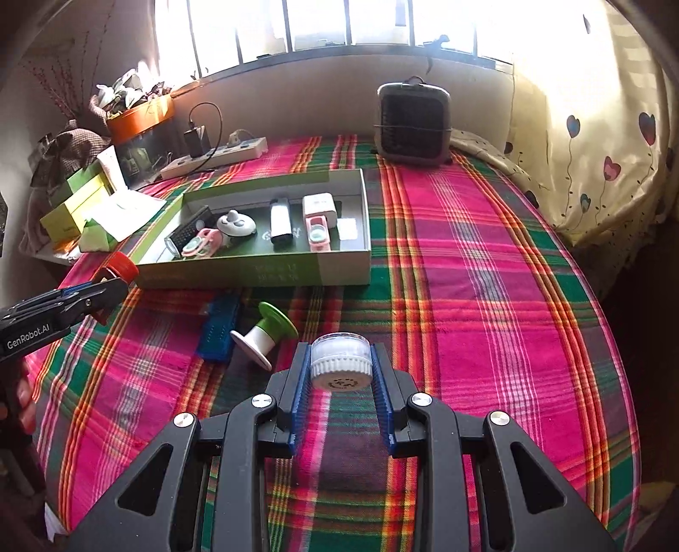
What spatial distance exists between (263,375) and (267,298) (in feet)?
0.22

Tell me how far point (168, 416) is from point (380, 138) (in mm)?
428

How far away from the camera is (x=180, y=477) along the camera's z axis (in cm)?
4.1

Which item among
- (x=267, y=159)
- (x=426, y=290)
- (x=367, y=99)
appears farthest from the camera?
(x=367, y=99)

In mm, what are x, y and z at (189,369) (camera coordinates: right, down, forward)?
(-110, 62, 163)

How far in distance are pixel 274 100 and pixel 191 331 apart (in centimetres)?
58.5

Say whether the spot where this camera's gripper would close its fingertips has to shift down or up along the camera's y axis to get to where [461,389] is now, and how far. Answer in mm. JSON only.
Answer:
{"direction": "down", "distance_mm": 28}

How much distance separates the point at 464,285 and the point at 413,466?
0.470ft

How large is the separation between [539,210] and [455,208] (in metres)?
0.24

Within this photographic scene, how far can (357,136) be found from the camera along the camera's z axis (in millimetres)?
502

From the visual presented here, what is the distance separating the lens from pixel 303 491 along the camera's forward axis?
10.7cm

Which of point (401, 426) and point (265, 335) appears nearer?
point (401, 426)

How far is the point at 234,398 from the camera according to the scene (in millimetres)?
148

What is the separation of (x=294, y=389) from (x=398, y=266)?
158 millimetres

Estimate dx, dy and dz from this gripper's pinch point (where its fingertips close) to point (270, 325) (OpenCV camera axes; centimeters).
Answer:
(-4.3, -1.1, 2.8)

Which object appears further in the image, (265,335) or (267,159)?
(267,159)

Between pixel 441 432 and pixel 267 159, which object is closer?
pixel 441 432

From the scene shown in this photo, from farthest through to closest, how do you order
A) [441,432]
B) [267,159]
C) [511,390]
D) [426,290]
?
1. [267,159]
2. [426,290]
3. [511,390]
4. [441,432]

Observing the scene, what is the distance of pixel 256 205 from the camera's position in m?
0.31

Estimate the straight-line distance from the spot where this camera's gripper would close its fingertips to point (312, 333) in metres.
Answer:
0.05

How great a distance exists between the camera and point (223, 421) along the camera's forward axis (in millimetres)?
70

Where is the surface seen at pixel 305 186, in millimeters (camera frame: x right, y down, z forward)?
(-39, -117, 292)

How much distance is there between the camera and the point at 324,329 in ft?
0.59

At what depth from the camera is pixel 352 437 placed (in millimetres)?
128

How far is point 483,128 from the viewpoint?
44.7 cm

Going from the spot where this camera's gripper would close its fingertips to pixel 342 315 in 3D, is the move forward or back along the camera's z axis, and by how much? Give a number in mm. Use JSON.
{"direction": "forward", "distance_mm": 58}

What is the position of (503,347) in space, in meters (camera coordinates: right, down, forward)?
(0.117, 0.044, 0.154)
